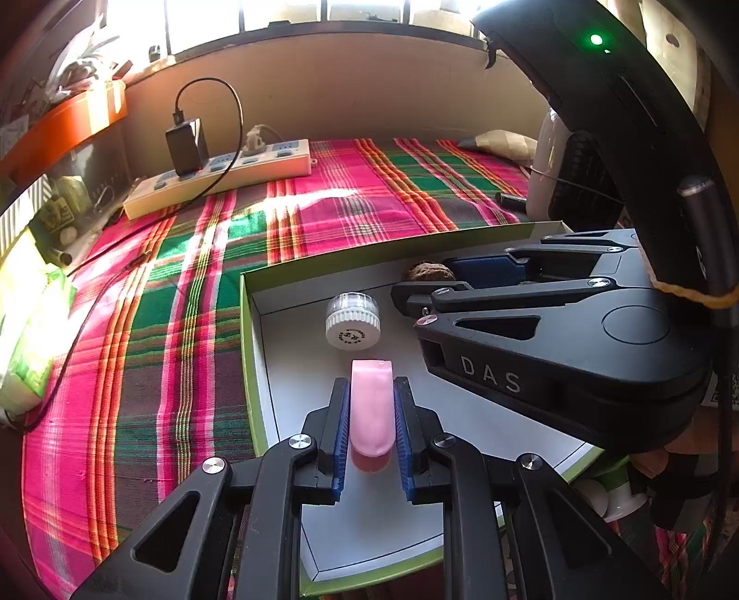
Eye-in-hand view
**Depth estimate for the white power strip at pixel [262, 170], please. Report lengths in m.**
0.275 metres.

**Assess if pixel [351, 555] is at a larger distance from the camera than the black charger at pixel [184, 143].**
No.

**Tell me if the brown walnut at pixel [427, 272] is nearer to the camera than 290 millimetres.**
Yes.

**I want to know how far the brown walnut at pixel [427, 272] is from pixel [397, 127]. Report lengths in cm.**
43.1 centimetres.

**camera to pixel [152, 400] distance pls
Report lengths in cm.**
12.4 centimetres.

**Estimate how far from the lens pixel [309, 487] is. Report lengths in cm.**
6.5 centimetres.

